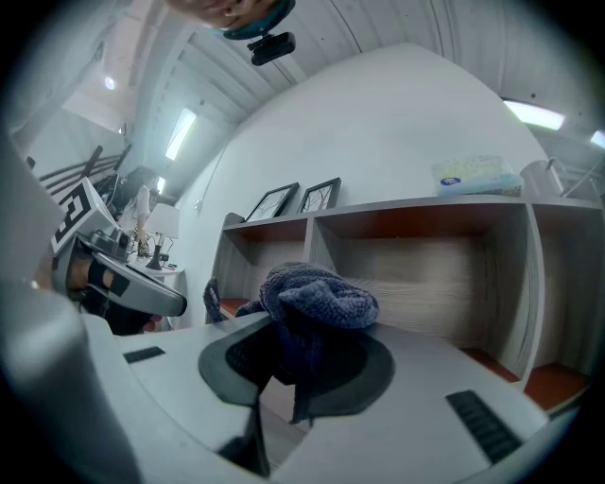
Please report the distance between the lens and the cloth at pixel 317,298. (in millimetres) About 68 mm.
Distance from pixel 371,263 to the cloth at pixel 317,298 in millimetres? About 245 mm, straight-line.
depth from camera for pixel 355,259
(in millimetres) Maybe 295 mm.
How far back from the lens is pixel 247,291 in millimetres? Its depth is about 440 mm.
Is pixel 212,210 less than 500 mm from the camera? No
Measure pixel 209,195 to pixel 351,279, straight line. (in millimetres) It's about 1334 mm.
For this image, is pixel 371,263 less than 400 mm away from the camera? Yes
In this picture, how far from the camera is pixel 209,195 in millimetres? 1103 mm or so.
